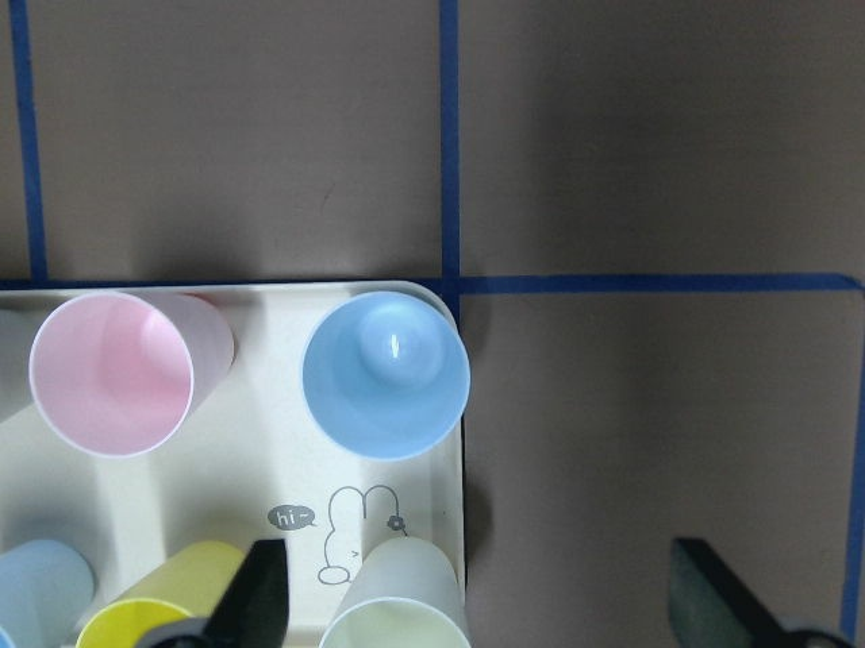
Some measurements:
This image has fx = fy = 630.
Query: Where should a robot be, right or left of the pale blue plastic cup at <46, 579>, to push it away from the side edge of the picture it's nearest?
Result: left
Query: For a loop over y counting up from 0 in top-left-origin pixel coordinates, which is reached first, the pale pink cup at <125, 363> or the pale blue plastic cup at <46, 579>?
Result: the pale pink cup
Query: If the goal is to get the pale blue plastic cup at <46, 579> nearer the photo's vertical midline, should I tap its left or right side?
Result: left
